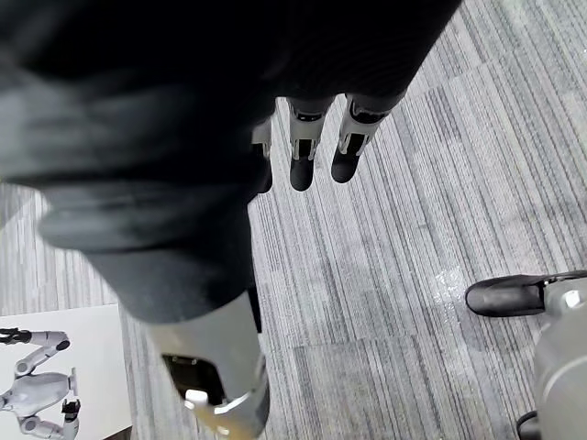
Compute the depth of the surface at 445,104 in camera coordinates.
56.7 centimetres
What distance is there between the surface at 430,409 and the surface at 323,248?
37.2 centimetres
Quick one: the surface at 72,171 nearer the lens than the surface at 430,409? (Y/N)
Y
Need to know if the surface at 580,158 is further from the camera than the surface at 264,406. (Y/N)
Y
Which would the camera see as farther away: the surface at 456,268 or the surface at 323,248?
The surface at 323,248
